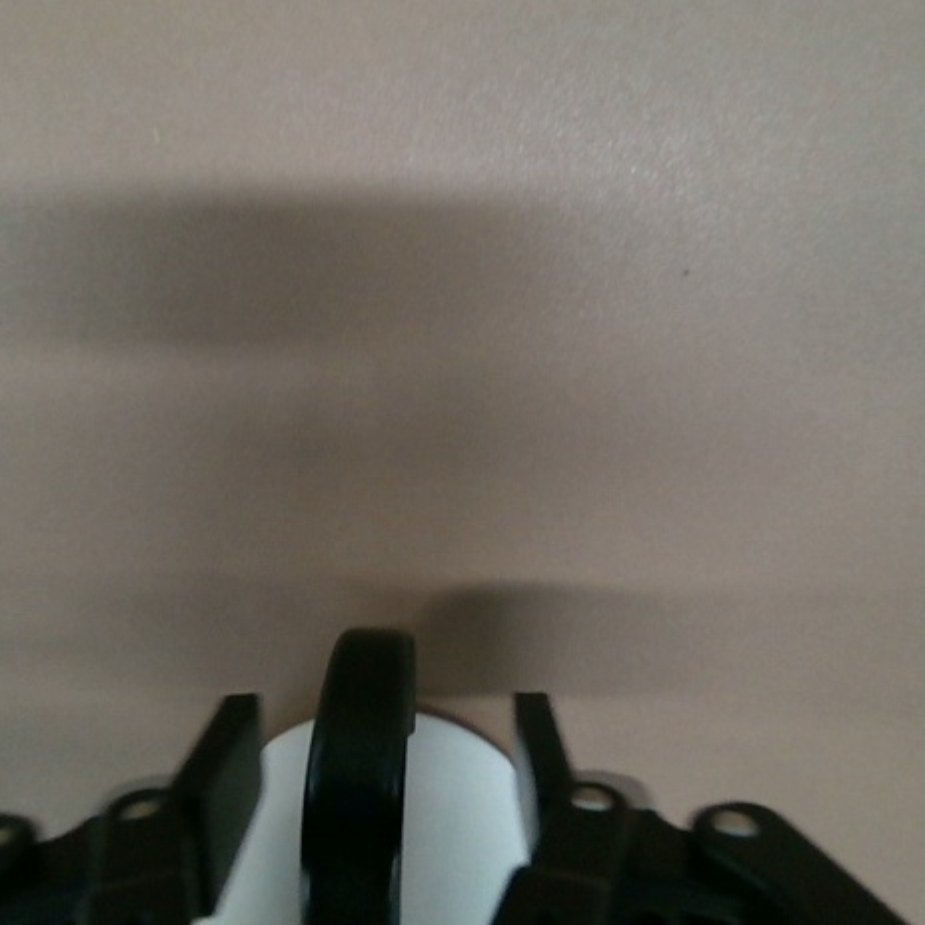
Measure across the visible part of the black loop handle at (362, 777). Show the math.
Real span ≈ 1.7 cm
Edges: (307, 773), (405, 781)
Span in the image = √((405 − 307)² + (781 − 773)²) = 98 px
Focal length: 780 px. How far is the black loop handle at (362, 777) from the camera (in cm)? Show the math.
Distance = focal length × real span ÷ span in the image = 780 × 1.7 ÷ 98 = 13.5 cm
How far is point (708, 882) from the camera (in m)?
0.101
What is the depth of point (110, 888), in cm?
9.0
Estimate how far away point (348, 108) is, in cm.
15.3
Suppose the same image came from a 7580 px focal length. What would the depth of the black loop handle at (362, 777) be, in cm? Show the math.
Distance = focal length × real span ÷ span in the image = 7580 × 1.7 ÷ 98 = 131.5 cm
